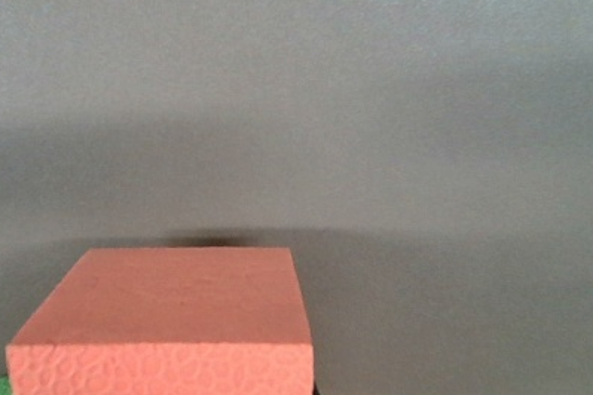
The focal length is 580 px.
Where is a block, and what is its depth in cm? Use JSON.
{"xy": [161, 370], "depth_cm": 10.6}
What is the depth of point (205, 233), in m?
0.201
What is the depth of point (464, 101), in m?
0.185
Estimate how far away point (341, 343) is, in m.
0.206
